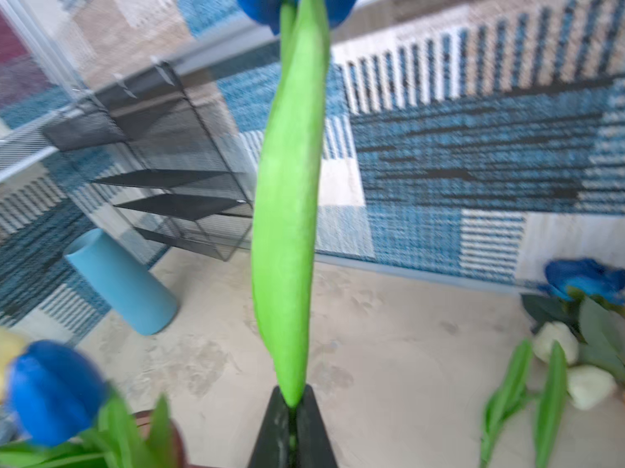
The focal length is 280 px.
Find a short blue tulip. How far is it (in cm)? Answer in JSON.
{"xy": [56, 384], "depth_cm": 12.1}
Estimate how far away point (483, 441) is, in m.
0.29
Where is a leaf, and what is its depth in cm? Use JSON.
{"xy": [599, 330], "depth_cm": 28.9}
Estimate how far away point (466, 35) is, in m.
0.27
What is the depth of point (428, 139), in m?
0.35
